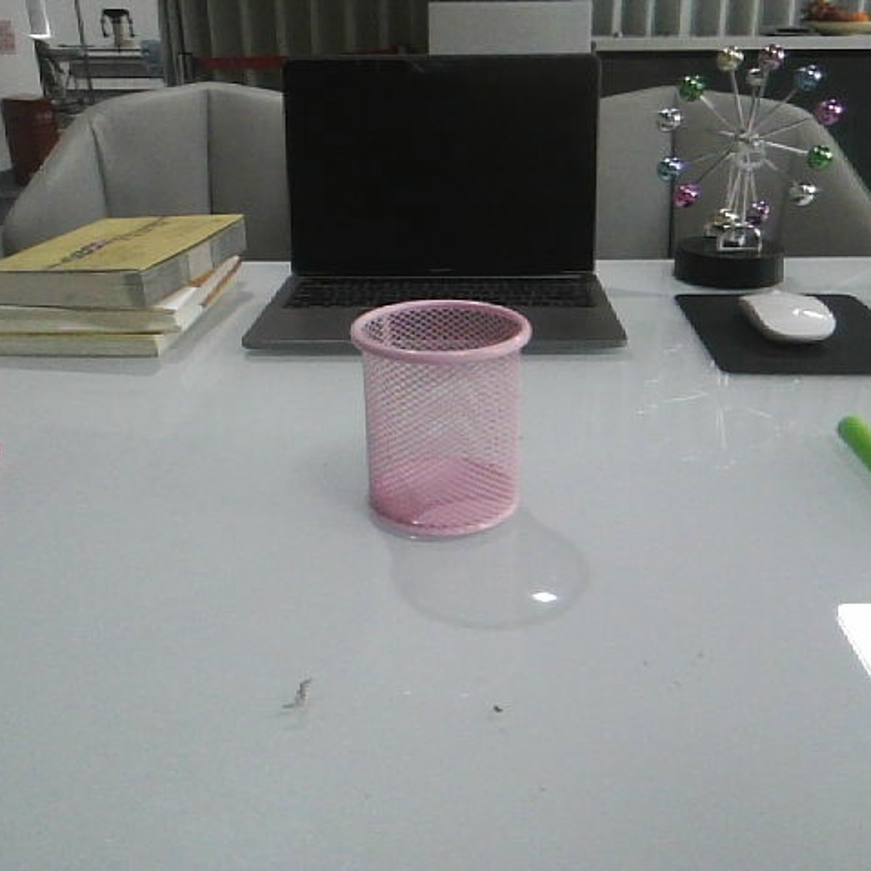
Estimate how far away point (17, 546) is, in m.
0.449
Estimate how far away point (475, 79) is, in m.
0.849
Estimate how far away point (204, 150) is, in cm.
124.9
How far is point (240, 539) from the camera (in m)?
0.454
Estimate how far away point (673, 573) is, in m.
0.422
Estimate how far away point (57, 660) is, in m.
0.368
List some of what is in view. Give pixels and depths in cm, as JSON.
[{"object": "ferris wheel desk toy", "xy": [728, 250], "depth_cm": 87.7}, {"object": "grey laptop", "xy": [451, 173], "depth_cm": 86.4}, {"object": "white computer mouse", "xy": [777, 313], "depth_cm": 70.6}, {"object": "middle white book", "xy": [175, 311], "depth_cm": 70.6}]
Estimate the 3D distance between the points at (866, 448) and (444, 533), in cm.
24.9
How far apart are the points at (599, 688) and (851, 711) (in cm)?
9.4
